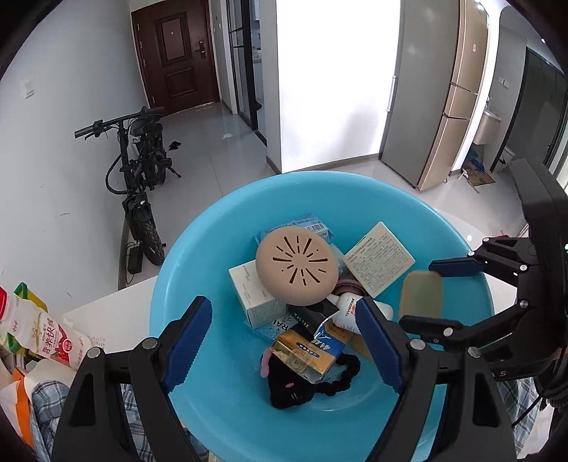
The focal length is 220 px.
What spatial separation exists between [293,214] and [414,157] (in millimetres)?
1661

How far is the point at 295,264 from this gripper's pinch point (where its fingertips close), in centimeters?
7.3

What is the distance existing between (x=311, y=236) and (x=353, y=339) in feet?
0.414

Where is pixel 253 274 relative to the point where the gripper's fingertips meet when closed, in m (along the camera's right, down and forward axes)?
(-0.030, 0.000, 0.083)

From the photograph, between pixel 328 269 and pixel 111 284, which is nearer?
pixel 328 269

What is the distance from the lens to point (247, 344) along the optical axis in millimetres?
231

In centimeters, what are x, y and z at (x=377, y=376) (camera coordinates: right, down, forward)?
(10.6, 15.5, 19.5)

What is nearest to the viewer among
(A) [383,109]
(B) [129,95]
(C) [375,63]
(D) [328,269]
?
(D) [328,269]

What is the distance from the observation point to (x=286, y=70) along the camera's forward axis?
3.211ft

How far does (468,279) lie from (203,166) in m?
2.020

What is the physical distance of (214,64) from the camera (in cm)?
257.2

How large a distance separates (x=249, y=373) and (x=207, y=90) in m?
4.014

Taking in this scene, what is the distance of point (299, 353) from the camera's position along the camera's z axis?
17.6cm

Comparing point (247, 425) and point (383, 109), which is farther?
point (383, 109)

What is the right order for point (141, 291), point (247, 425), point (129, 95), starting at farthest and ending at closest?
1. point (129, 95)
2. point (141, 291)
3. point (247, 425)

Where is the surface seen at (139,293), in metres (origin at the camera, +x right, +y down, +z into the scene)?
(-0.226, 0.083, 0.281)

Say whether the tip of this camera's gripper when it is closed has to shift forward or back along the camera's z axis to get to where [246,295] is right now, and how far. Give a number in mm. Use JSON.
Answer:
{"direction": "forward", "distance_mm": 68}

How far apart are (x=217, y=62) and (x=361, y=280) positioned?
3.826 meters

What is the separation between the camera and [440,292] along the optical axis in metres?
0.167

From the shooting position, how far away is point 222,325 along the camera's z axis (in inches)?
8.26

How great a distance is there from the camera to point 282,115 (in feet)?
3.980

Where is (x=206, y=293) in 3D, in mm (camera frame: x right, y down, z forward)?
(-74, 51, 196)

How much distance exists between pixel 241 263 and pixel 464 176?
8.852 feet

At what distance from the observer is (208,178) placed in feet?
5.561

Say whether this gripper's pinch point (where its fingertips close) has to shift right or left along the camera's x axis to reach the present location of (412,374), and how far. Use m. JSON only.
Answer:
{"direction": "right", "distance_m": 0.045}

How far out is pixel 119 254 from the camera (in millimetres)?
1140

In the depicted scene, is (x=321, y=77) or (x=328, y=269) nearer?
(x=328, y=269)
